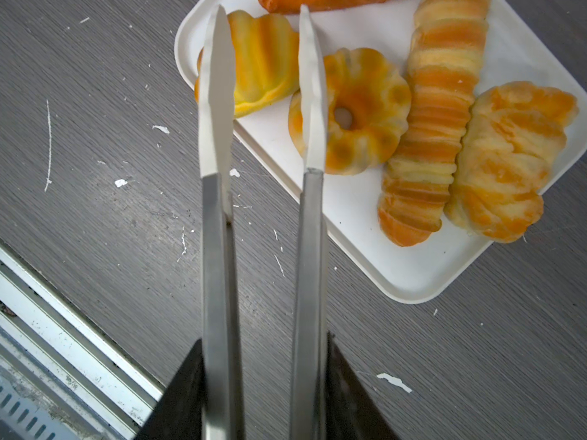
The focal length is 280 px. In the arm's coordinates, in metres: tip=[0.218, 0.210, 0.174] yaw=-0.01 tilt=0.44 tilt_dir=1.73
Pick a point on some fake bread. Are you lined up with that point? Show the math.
Fake bread: at (435, 112)
Going straight down, the gripper lands at: (277, 244)
Error right in the image ~ 0.120 m
Error up in the image ~ 0.102 m
Image right, in the arm's axes = (cos(yaw), sin(yaw)) = (cos(-0.01), sin(-0.01)) = (1.000, -0.010)
Image up, in the arm's axes = (-sin(yaw), cos(yaw)) = (0.010, 1.000)
Move = error right * image right + error up * image up = 0.120 * (1.000, -0.010) + 0.102 * (0.010, 1.000) = (0.121, 0.101) m
Goal = tip + move = (0.218, 0.210) + (0.121, 0.101) = (0.339, 0.311) m
Distance to move = sqrt(0.121**2 + 0.101**2) = 0.158 m
Lined up (within 0.02 m)? 0.158 >= 0.02, so no
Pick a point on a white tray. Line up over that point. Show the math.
White tray: at (403, 277)
Going straight down, the gripper lands at: (277, 244)
Error right in the image ~ 0.113 m
Error up in the image ~ -0.027 m
Image right, in the arm's axes = (cos(yaw), sin(yaw)) = (cos(-0.01), sin(-0.01)) = (1.000, -0.010)
Image up, in the arm's axes = (-sin(yaw), cos(yaw)) = (0.010, 1.000)
Move = error right * image right + error up * image up = 0.113 * (1.000, -0.010) + (-0.027) * (0.010, 1.000) = (0.113, -0.028) m
Goal = tip + move = (0.218, 0.210) + (0.113, -0.028) = (0.331, 0.182) m
Distance to move = sqrt(0.113**2 + (-0.028)**2) = 0.116 m
Lined up to begin with (within 0.02 m)? 0.116 >= 0.02, so no
